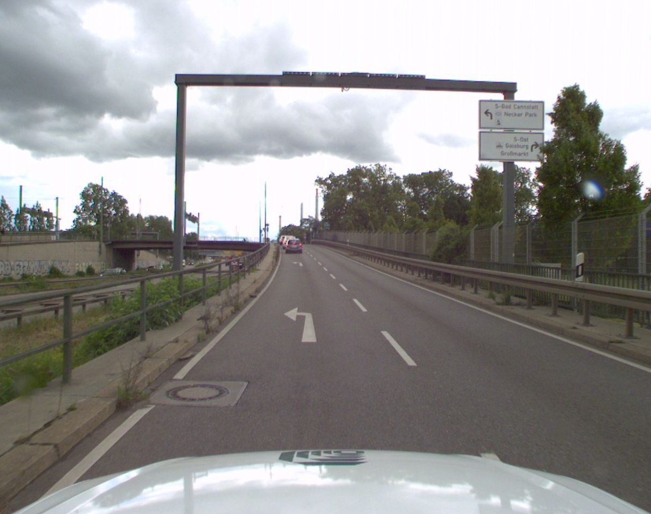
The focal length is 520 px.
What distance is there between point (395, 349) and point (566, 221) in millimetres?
8310

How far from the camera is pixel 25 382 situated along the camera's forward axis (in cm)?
550

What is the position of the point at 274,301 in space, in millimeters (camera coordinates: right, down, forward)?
(-1521, 1293, 15159)

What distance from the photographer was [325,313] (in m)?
12.7

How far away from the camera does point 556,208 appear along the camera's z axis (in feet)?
42.3

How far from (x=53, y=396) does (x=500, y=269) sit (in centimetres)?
1414

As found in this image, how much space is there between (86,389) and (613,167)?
480 inches

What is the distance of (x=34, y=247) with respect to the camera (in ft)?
226

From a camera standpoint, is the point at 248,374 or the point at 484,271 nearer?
the point at 248,374

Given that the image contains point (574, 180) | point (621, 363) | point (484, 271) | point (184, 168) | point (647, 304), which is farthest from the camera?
point (184, 168)

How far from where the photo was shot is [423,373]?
660cm

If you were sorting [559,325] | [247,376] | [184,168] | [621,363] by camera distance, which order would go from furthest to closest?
1. [184,168]
2. [559,325]
3. [621,363]
4. [247,376]

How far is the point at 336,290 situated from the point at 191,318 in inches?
339

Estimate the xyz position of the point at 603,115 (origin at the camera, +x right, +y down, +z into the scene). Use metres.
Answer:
(7.07, -3.56, 13.43)

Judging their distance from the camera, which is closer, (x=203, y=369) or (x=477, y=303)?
(x=203, y=369)

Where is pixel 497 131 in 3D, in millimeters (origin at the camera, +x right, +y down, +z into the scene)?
(5720, -4160, 17574)

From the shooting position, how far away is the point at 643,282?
9.71 m

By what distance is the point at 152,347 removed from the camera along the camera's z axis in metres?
7.59

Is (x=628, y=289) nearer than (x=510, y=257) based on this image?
Yes

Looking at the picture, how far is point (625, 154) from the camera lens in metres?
12.5

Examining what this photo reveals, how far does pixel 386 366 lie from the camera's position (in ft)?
23.0

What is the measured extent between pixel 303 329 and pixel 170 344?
9.76 feet

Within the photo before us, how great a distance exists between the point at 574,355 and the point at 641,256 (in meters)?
3.45
